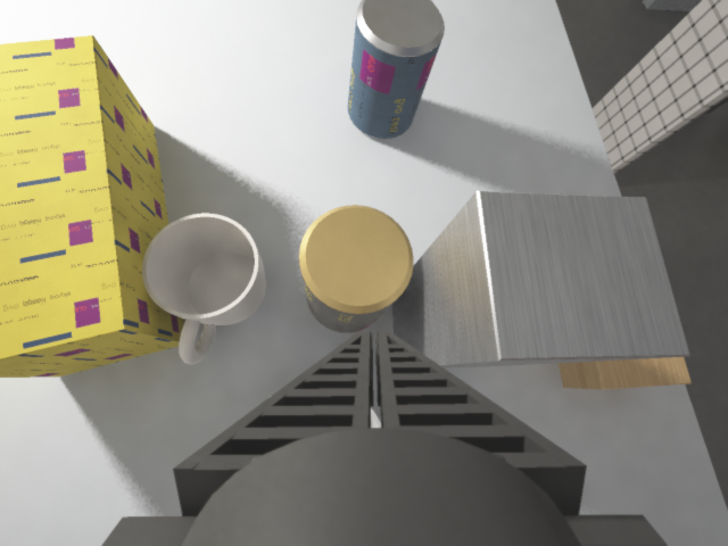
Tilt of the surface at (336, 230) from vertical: 90°
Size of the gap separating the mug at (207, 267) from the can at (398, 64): 17.3 cm
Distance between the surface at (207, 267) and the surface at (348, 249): 16.2 cm
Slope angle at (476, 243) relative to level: 90°
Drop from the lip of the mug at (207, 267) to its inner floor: 6.7 cm
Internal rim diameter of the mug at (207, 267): 7.3 cm
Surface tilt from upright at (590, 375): 0°
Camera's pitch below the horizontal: 72°
